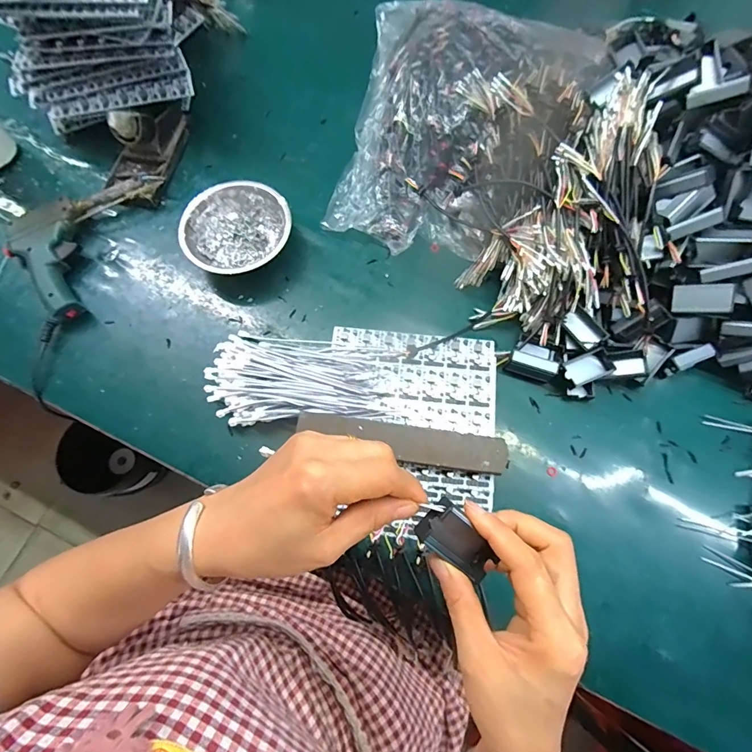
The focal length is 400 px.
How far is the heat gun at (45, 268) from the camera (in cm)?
49.6
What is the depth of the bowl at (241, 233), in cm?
49.0
